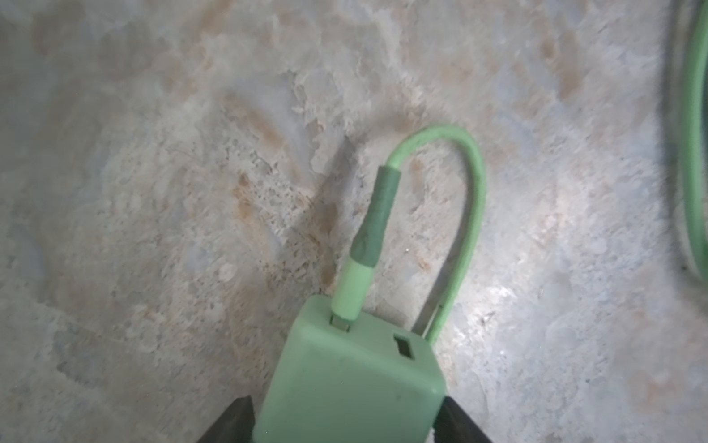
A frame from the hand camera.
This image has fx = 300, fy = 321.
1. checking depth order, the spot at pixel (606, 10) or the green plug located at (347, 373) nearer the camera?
green plug located at (347, 373)
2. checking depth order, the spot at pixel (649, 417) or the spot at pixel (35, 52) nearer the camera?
spot at pixel (35, 52)
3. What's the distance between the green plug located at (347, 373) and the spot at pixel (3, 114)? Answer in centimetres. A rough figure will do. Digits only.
11
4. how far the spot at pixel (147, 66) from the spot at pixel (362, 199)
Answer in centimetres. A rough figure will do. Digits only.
7
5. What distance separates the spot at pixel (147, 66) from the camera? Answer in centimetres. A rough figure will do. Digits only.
8
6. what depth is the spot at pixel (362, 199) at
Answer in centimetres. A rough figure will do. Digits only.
9
